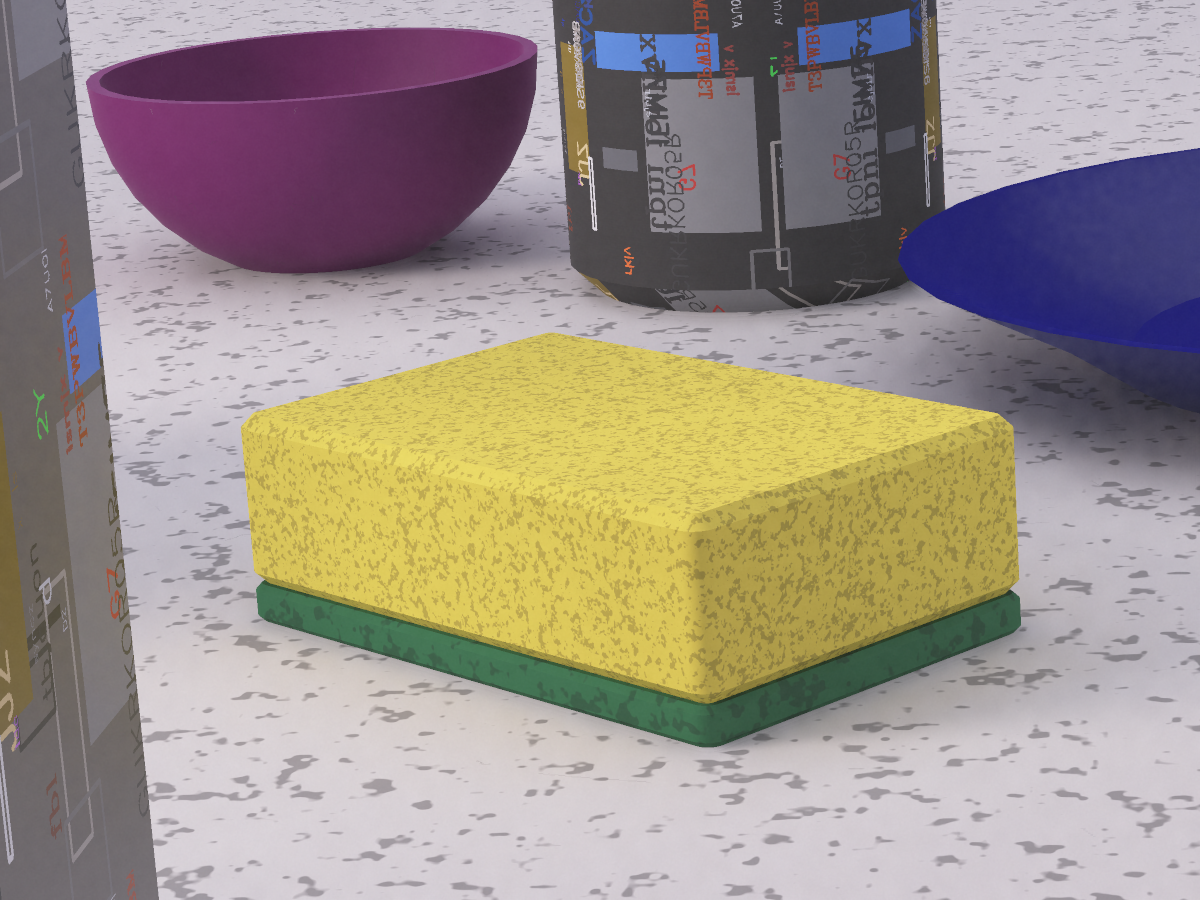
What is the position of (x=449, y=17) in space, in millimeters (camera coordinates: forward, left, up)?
(1199, 49, 140)

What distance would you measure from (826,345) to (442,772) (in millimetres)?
242

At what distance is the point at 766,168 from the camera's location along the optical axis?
2.441ft

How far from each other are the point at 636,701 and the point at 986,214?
0.246 metres

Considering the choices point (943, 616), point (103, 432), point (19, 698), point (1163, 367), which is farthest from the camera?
point (1163, 367)

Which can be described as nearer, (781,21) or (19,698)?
(19,698)

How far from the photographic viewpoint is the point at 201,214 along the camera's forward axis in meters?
0.807

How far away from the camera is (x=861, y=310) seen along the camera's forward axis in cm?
75.3

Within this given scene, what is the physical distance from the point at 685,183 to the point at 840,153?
0.032m

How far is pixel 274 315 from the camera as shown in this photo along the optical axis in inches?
30.89

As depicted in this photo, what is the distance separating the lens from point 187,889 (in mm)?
465

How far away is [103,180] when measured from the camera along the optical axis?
95.4 centimetres

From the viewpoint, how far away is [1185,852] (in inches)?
17.92

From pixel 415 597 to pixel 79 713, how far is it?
0.609ft

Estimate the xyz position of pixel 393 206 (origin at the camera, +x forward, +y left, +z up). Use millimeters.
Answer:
(804, 45, 53)

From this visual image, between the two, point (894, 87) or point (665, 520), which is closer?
point (665, 520)

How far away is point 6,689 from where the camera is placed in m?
0.336
